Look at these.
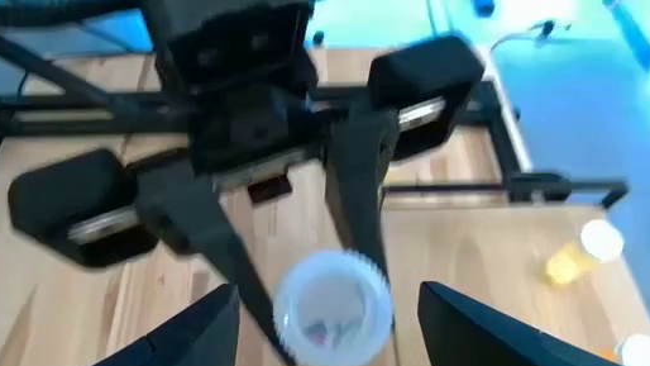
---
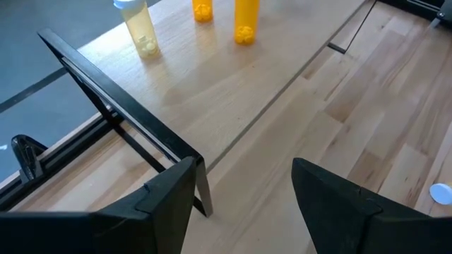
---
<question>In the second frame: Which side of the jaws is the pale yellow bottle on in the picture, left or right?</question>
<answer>left</answer>
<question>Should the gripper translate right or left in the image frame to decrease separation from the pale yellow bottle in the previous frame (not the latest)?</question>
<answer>right</answer>
